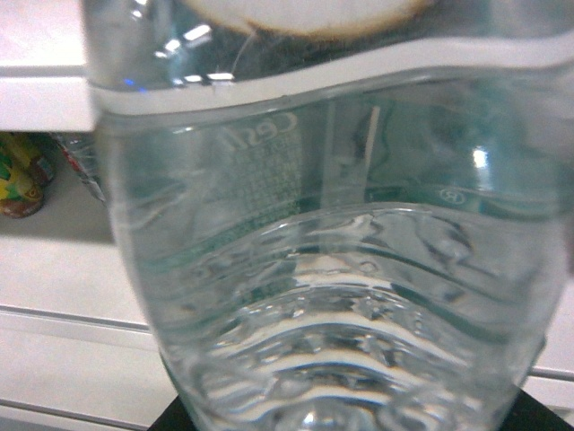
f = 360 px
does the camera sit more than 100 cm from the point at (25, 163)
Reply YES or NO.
NO.
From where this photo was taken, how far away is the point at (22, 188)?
About 52.5 cm.
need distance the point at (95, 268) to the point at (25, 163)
About 21.9 cm.
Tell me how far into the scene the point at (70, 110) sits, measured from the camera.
About 18.8 cm.
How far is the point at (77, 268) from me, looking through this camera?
About 47.0 cm.
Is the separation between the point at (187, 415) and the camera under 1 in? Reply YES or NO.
NO.
